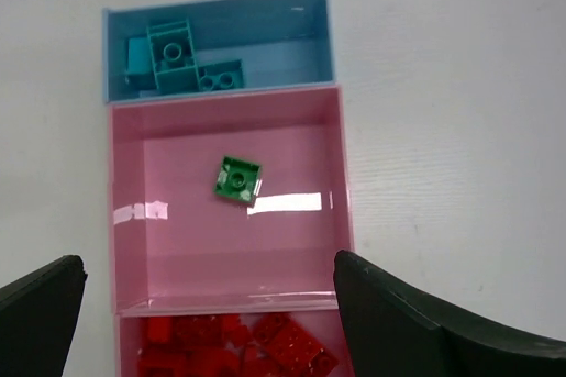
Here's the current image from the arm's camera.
(1) Tell me how wide the green brick at (239, 176) is.
Solution: Around 3.5cm
(2) Checking: how far is the green brick at (239, 176) from my camera right now?
Solution: Around 35.5cm
